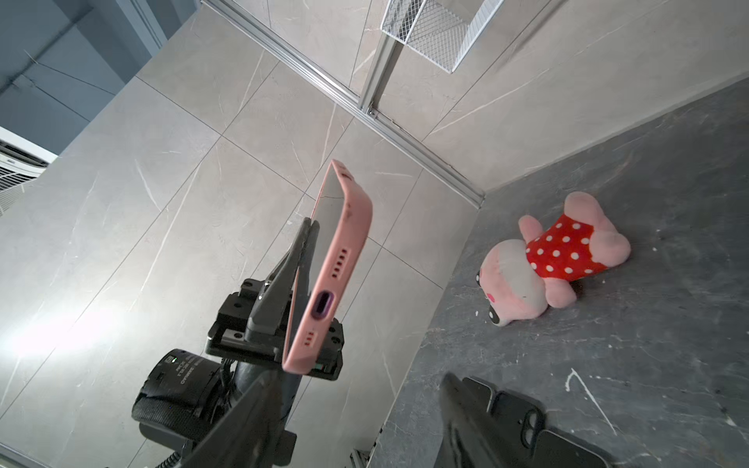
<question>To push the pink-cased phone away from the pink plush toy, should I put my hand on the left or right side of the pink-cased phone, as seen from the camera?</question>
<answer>Right</answer>
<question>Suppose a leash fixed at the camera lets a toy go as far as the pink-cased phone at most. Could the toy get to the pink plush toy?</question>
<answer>No</answer>
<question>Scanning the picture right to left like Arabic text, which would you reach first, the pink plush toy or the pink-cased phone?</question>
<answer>The pink plush toy</answer>
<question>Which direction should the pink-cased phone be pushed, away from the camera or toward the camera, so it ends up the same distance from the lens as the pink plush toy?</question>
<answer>Away from the camera</answer>
